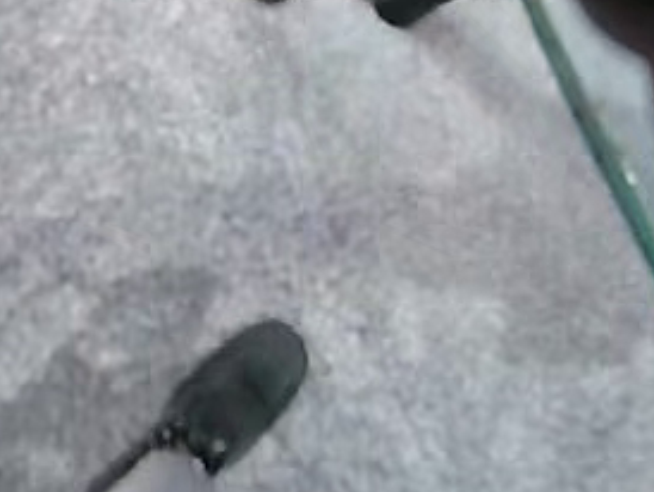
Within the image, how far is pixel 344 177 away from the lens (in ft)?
2.086

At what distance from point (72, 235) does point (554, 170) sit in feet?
1.394

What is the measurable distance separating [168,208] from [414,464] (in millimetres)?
281

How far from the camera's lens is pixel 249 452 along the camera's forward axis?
22.92 inches

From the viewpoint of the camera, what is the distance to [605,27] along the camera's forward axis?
55 mm

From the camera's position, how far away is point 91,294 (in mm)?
585

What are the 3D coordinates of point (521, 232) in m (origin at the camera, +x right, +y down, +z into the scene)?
(0.174, -0.013, 0.657)

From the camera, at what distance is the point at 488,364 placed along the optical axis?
0.627 meters

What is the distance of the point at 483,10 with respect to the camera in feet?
2.266

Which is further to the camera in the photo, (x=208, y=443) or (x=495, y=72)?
(x=495, y=72)

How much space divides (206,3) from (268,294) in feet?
0.876

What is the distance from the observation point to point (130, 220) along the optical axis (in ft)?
1.958

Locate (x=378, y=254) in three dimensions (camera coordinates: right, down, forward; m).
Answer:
(0.045, 0.006, 0.629)

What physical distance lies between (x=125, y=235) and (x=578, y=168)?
0.408 metres

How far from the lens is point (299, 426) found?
1.938ft

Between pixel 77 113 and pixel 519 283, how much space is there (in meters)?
0.402

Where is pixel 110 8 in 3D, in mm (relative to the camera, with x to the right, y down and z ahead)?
(-189, -209, 626)

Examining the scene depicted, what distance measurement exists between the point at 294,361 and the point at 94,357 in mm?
154

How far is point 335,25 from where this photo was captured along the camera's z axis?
0.663 meters
